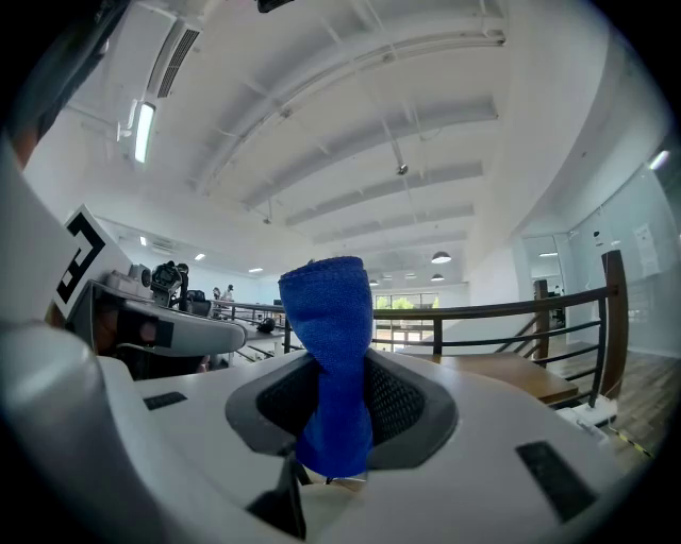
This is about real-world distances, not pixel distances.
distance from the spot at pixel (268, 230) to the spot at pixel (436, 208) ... 5.11 meters
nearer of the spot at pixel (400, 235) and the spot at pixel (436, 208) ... the spot at pixel (436, 208)
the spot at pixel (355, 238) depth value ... 5.59 meters
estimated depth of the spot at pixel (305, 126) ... 2.01 meters
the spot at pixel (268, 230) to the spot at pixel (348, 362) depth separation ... 4.81 meters
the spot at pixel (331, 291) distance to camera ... 0.09 meters
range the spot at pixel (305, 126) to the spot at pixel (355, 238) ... 3.91 meters
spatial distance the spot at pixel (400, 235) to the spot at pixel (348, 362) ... 5.66 meters
